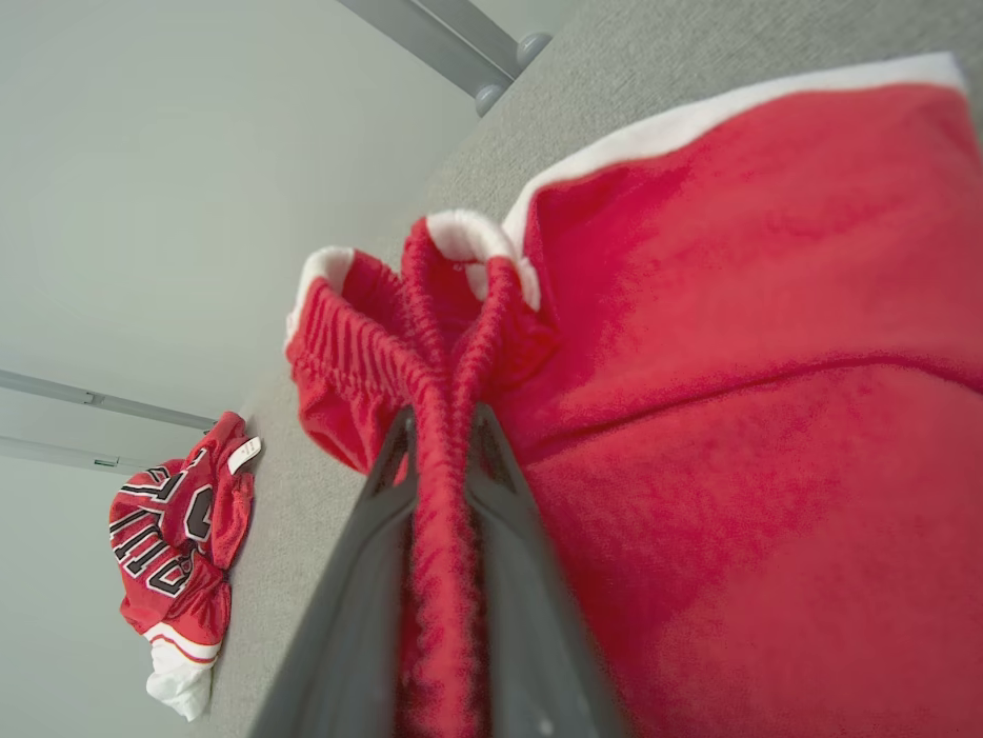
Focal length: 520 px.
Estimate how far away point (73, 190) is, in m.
0.673
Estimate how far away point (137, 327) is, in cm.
93.4
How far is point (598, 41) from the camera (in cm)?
22.7
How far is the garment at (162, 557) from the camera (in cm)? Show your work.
True size: about 8.6 cm
Endpoints: (111, 547), (226, 570)
Apparent size = sqrt((226 - 111)^2 + (570 - 547)^2) = 117 px
Depth = focal length * true size / apparent size = 520 * 8.6 / 117 = 38.2 cm
